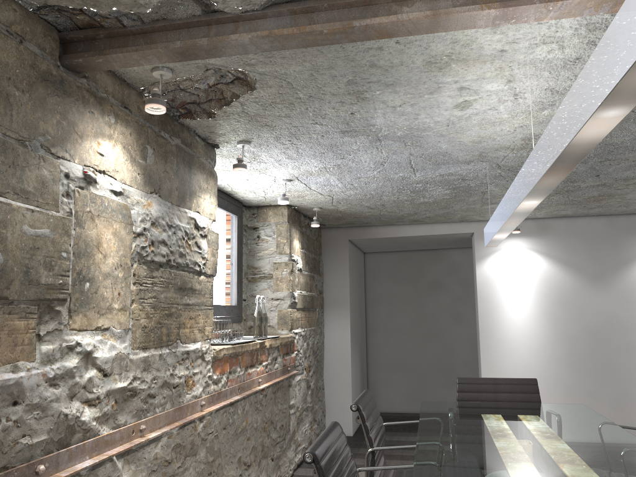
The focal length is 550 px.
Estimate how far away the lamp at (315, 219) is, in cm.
477.4
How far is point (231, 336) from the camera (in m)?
3.445
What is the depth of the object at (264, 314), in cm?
397.2
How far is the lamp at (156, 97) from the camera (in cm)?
203.4
